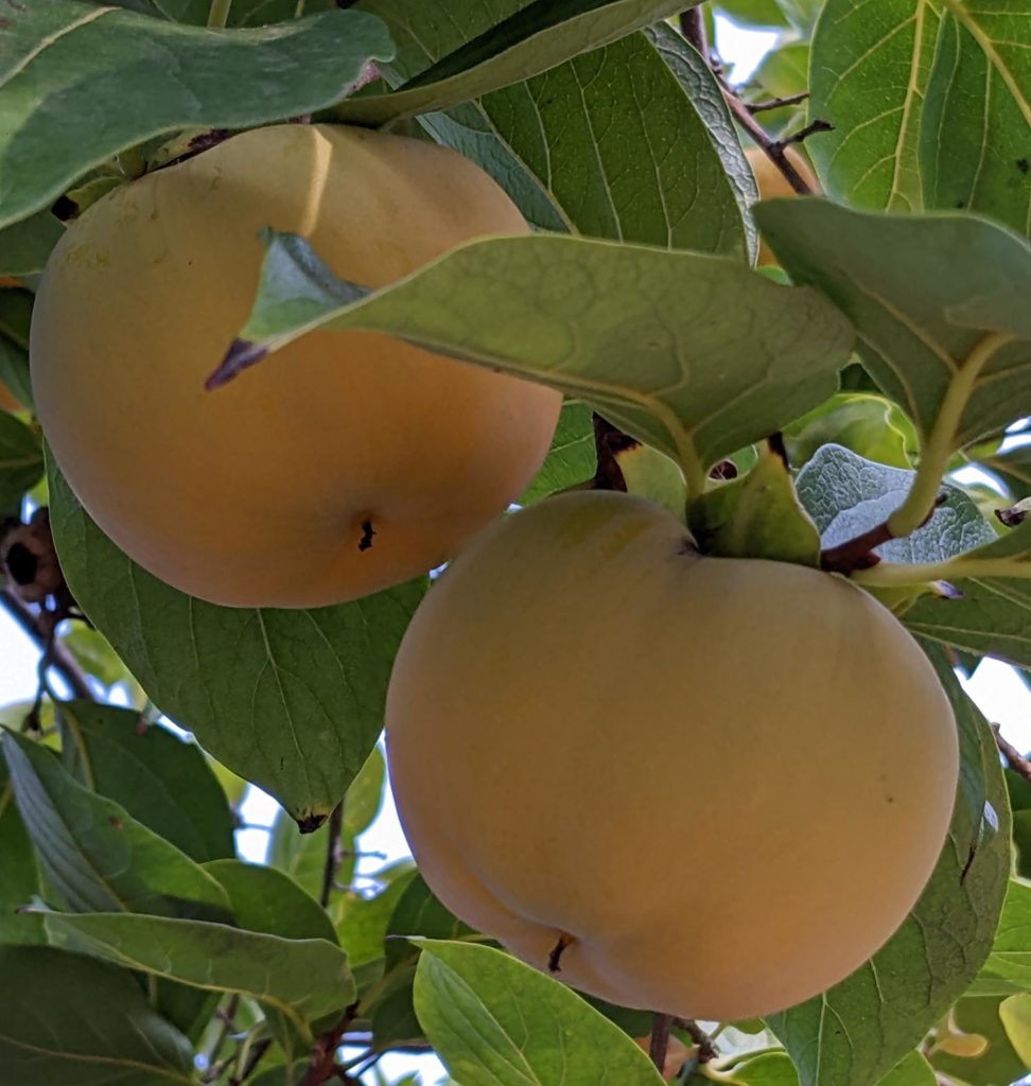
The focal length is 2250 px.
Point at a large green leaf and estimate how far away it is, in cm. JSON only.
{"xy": [593, 330], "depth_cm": 26.3}
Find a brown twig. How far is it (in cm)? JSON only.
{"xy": [862, 546], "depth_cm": 30.8}
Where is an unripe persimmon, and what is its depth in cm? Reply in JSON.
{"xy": [665, 762], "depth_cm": 27.2}
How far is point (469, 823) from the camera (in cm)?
28.4
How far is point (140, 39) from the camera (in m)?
0.285
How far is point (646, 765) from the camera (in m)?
0.272
